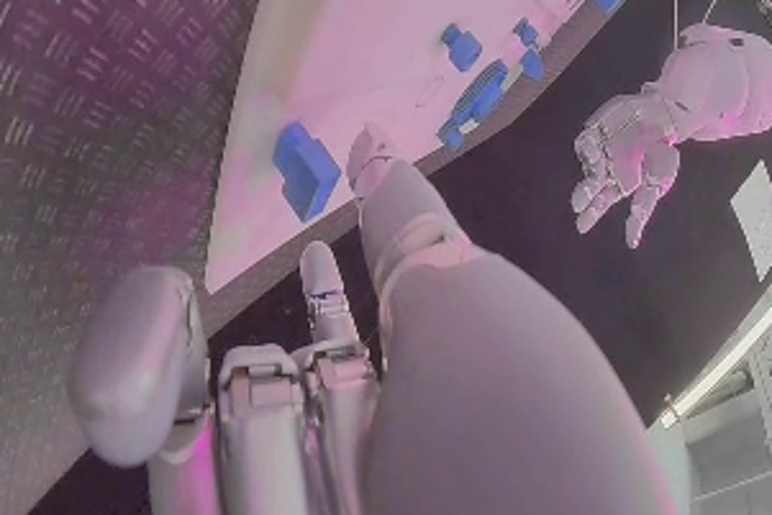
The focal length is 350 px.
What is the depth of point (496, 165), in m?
1.005
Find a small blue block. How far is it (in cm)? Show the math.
Pixel: (309, 170)
Endpoints: (282, 183), (327, 154)
Apparent span = √((327 - 282)² + (183 - 154)²) = 54 px
Physical span ≈ 2.0 cm
Distance = focal length · physical span / apparent span = 350 · 2.0 / 54 = 13.0 cm
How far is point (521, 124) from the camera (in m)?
0.966
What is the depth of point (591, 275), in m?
1.033
